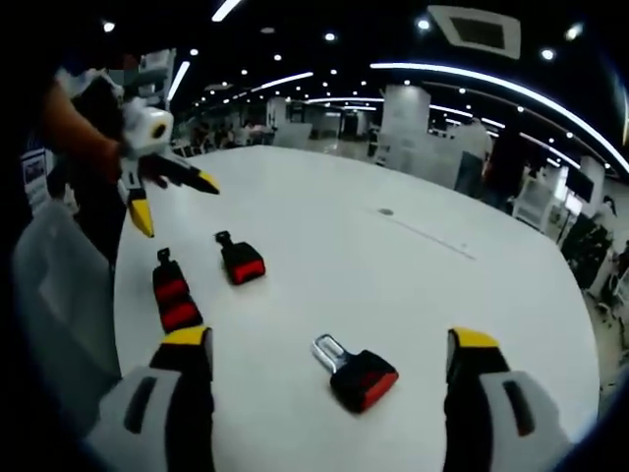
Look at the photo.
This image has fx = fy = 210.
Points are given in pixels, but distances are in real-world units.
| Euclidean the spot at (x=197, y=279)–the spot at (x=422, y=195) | 0.746 meters |
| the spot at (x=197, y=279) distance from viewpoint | 0.263 meters |
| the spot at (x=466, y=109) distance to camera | 3.348 meters |
